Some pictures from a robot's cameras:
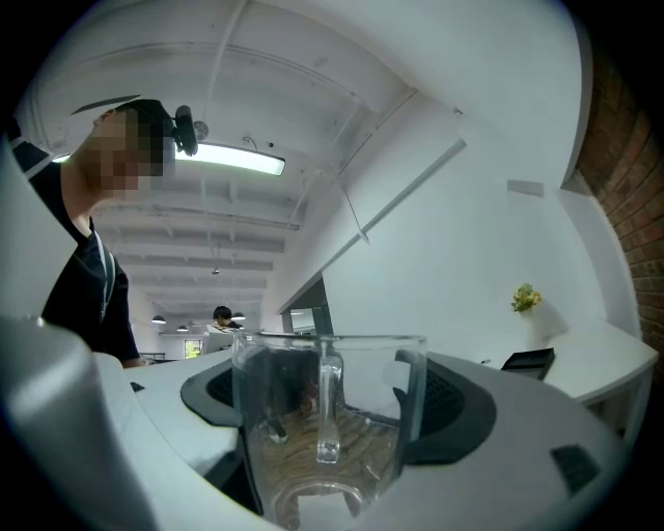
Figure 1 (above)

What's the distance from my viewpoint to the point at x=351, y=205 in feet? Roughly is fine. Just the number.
6

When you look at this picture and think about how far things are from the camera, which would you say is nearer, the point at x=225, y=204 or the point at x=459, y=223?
point at x=459, y=223

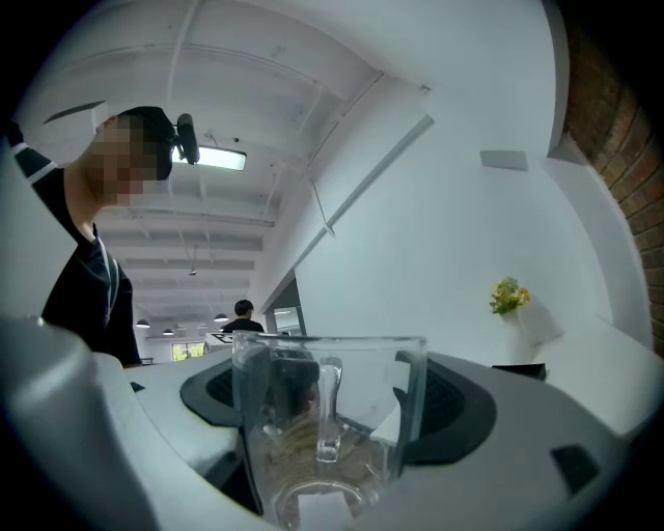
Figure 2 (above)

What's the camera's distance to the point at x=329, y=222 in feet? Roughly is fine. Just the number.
5

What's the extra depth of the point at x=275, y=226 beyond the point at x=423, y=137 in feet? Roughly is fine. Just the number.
7

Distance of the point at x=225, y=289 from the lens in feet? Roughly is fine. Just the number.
16

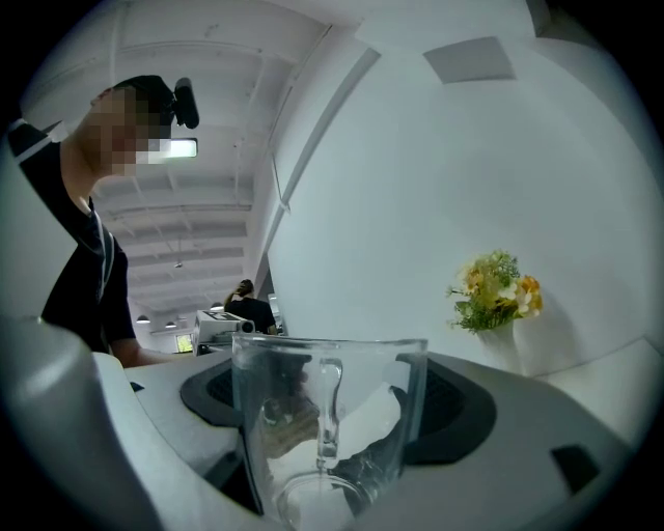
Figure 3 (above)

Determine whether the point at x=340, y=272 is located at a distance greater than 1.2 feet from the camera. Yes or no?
Yes.

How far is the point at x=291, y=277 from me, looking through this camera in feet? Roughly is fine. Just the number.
5

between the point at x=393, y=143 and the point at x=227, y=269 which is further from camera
point at x=227, y=269

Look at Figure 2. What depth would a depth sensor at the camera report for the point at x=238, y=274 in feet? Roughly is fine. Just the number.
15

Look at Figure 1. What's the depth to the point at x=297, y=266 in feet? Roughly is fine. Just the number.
10

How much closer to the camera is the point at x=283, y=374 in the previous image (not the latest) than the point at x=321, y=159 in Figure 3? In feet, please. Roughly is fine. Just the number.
3

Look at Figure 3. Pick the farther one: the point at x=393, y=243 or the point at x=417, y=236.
point at x=393, y=243

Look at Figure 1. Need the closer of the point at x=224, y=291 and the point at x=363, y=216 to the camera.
point at x=363, y=216

